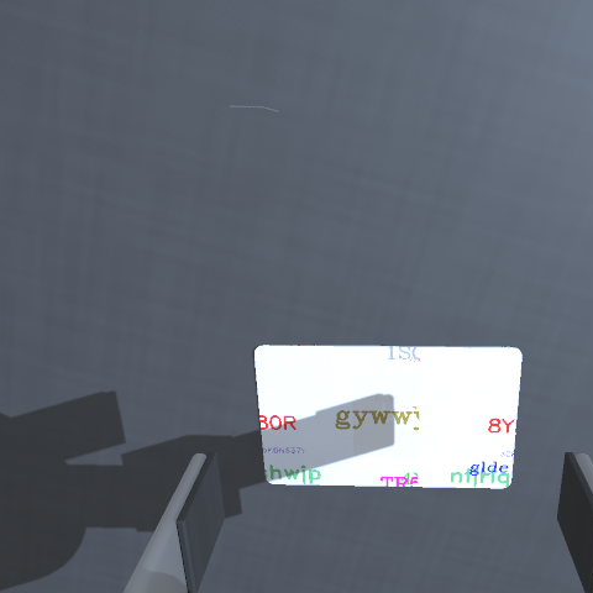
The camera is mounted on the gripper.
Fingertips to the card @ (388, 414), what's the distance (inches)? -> About 2.1 inches
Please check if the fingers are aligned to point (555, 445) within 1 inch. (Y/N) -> N
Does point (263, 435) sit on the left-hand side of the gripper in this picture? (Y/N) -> Y
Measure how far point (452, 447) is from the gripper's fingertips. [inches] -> About 2.4 inches
